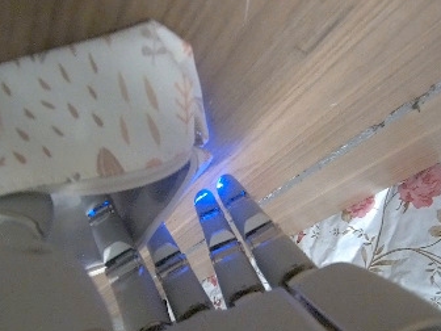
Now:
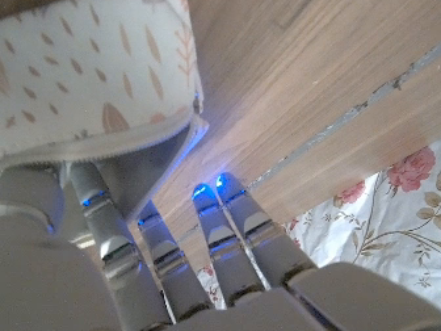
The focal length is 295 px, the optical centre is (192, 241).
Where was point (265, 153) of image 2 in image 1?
[277, 171]
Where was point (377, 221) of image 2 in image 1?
[387, 237]
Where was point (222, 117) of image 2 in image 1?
[235, 140]
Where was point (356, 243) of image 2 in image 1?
[365, 259]
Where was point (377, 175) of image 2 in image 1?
[387, 190]
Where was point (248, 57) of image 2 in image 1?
[267, 81]
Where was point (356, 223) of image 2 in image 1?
[365, 238]
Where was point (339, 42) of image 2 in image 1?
[361, 66]
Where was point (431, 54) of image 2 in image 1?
out of view
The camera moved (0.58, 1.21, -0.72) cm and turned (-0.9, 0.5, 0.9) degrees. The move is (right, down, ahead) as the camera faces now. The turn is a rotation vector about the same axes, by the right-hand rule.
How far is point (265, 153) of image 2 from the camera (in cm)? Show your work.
In image 1: (277, 171)
Lens distortion: small, but non-square pixels can throw off triangulation
Depth by eye ≈ 26.1 cm
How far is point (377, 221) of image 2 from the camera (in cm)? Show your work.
In image 1: (387, 237)
Lens distortion: small
Corrected for the turn = (387, 237) rotated by (0.9, -0.5, -0.9) degrees = (383, 229)
Disparity in y = 229 − 221 = 8 px, too small to triangulate
Depth by eye ≈ 47.5 cm
